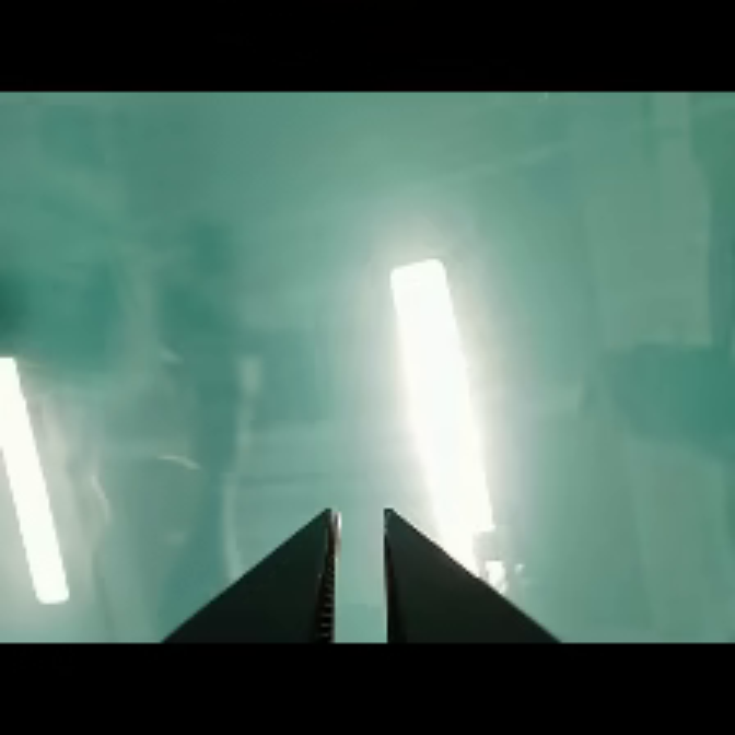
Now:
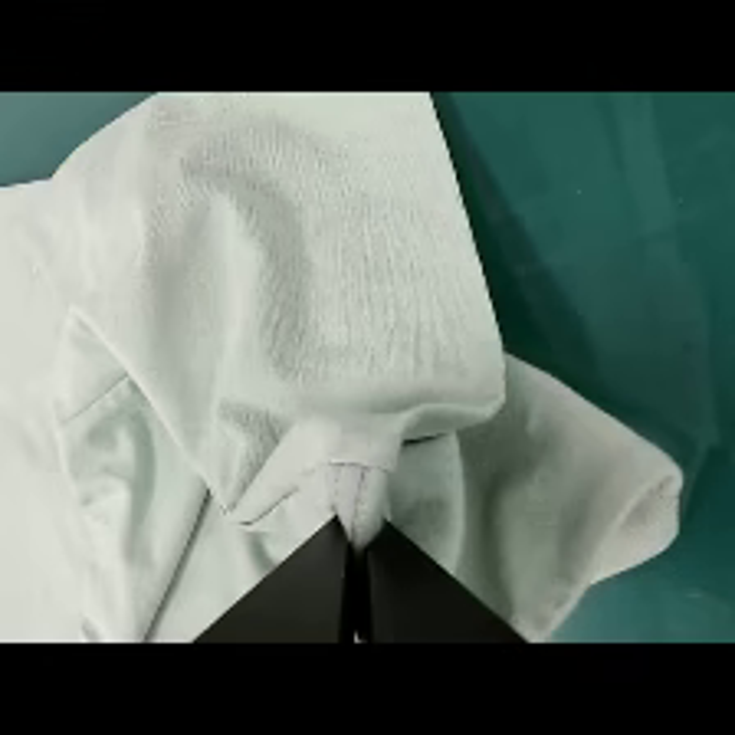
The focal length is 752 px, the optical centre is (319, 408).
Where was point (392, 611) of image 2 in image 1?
on the gripper
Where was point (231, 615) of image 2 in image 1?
on the gripper
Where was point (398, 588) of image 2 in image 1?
on the gripper
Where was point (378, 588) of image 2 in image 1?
on the gripper
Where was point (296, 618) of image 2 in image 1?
on the gripper
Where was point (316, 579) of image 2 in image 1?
on the gripper
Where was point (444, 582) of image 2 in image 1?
on the gripper
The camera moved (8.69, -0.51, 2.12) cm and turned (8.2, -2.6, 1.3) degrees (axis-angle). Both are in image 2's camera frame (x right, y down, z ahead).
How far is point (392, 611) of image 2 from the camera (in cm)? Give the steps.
Match in image 1: it moves with the camera, so can't triangulate
Depth ≈ 11.6 cm
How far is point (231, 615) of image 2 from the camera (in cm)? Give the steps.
Match in image 1: it moves with the camera, so can't triangulate
Depth ≈ 11.5 cm
